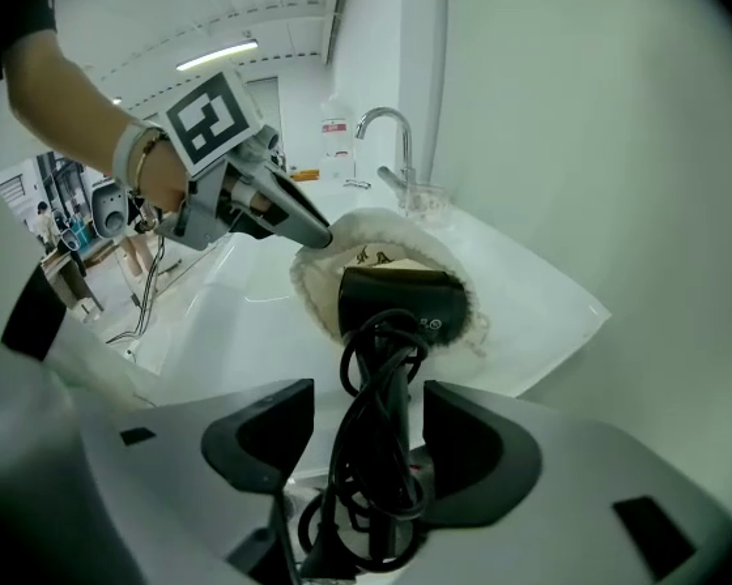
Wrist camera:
Tell me the distance from the viewpoint to the spot at (371, 278). 15.6 cm
Of the spot at (258, 284) and the spot at (452, 136), which is a longer way from the camera? The spot at (452, 136)
Report the depth value at the spot at (239, 145). 12.1 cm
If I drew a straight line from the spot at (452, 136) to the spot at (371, 278), how long would it be? 68.9 cm
Find the real distance, not the image one, between the spot at (488, 344) and the spot at (239, 145). 31.8 cm
What distance is there between the spot at (506, 171) and the spot at (258, 284)? 59.0 cm
How far away does the spot at (226, 183) sit from the point where this was shot? 13.2 cm
What is the depth value of the spot at (506, 171)? 36.8 cm
